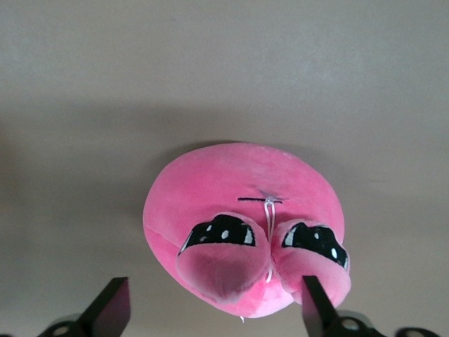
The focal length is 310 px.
Looking down the gripper's axis, the fingertips are behind the toy by five centimetres.
Relative to where the jaws point in the wrist view, the toy is two centimetres up.
Relative to my fingers, the toy is on my right.
